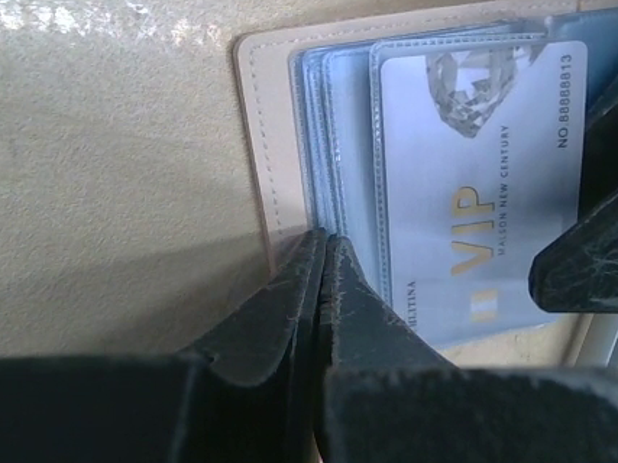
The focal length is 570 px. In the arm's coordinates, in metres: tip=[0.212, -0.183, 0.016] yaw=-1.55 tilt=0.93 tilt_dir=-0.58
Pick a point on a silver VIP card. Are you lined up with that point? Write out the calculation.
Silver VIP card: at (481, 120)
Where the gripper would land, going straight down: (311, 241)
Gap right in the image ≈ 0.030 m
Gap up in the image ≈ 0.033 m
Image right, in the arm's axes = (cos(yaw), sin(yaw)) = (cos(-1.55), sin(-1.55)) = (0.021, -1.000)
Image up, in the arm's axes = (-sin(yaw), cos(yaw)) = (1.000, 0.021)
Move = gap right * image right + gap up * image up = 0.030 * (0.021, -1.000) + 0.033 * (1.000, 0.021) = (0.034, -0.029) m
Goal = tip + move = (0.212, -0.183) + (0.034, -0.029) = (0.246, -0.212) m
Distance to move = sqrt(0.034^2 + (-0.029)^2) = 0.045 m
Lined up (within 0.02 m)? 0.045 >= 0.02, so no
